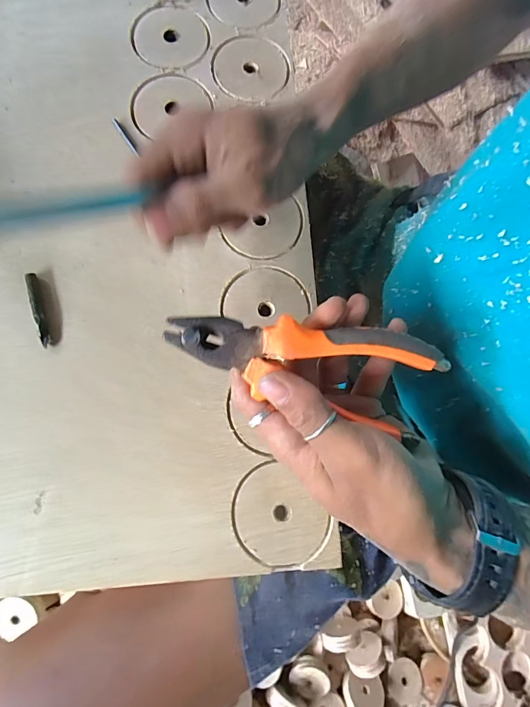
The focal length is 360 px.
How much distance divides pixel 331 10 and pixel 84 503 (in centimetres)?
99.3

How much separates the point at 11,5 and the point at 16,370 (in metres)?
0.335

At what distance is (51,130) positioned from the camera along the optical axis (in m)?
0.263

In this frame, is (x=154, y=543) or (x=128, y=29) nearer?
(x=154, y=543)

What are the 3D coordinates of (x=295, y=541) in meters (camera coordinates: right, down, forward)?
(0.018, 0.120, 0.250)

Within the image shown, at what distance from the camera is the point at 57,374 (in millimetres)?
240

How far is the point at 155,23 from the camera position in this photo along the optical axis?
11.26 inches

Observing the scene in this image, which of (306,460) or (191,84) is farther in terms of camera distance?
(191,84)

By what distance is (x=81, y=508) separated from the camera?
0.768ft

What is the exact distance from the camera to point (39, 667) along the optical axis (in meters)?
0.224

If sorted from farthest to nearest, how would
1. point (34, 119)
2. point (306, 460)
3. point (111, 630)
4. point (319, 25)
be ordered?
point (319, 25) > point (34, 119) > point (111, 630) > point (306, 460)

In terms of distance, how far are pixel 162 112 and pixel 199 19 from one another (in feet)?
0.325

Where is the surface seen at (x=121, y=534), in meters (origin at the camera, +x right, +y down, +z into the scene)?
(-0.092, 0.113, 0.234)

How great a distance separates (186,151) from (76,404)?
0.172 meters

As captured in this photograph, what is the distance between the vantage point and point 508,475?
0.277m

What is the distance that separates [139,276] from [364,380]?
0.559ft

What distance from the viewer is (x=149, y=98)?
0.274m

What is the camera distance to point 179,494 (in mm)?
242

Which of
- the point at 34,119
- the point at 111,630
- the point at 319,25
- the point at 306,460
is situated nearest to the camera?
the point at 306,460

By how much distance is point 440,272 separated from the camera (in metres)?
0.253

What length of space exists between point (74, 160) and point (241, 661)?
369mm

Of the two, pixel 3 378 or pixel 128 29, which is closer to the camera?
pixel 3 378

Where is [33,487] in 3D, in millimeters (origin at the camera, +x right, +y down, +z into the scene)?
(-151, 85, 232)
